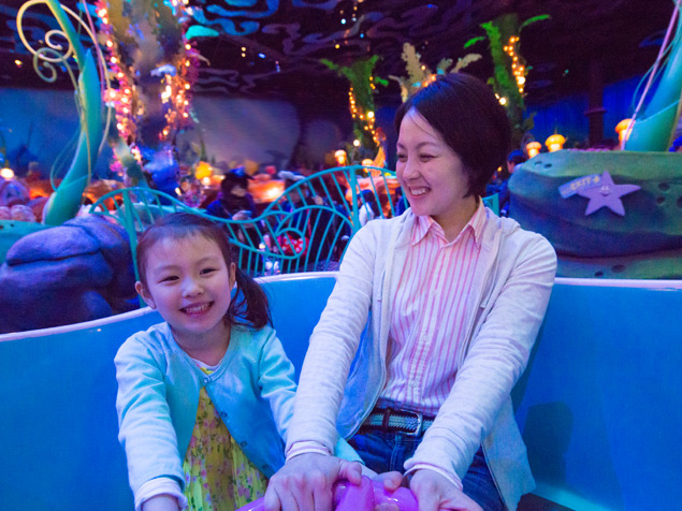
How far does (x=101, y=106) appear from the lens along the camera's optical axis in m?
3.53

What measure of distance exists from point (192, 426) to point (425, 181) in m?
0.54

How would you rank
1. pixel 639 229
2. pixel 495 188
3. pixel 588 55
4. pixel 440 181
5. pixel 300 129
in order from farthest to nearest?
pixel 300 129
pixel 588 55
pixel 495 188
pixel 639 229
pixel 440 181

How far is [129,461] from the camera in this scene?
0.62 meters

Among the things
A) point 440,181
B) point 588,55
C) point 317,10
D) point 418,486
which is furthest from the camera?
point 588,55

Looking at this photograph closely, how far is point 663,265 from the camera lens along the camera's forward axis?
2.00m

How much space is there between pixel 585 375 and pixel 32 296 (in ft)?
9.20

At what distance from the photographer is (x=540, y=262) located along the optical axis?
2.45ft

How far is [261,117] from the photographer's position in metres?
9.17

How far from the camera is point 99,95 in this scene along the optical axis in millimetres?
3464

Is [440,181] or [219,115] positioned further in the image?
[219,115]

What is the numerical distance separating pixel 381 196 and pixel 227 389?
4349 mm

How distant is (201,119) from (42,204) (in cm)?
339

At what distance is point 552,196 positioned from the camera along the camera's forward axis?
2072 millimetres

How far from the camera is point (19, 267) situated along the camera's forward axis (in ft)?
8.66

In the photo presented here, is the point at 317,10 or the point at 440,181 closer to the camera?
the point at 440,181

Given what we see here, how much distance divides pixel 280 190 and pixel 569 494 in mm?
8229

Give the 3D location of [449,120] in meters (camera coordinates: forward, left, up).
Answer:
(0.71, -0.16, 0.20)

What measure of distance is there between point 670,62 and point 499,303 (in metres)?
2.07

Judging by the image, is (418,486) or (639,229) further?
(639,229)

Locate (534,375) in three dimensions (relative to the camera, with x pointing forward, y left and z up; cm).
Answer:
(93, -39, -24)

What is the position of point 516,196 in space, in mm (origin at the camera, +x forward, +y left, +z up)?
(2245, -842, 281)

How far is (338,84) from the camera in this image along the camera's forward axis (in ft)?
30.0
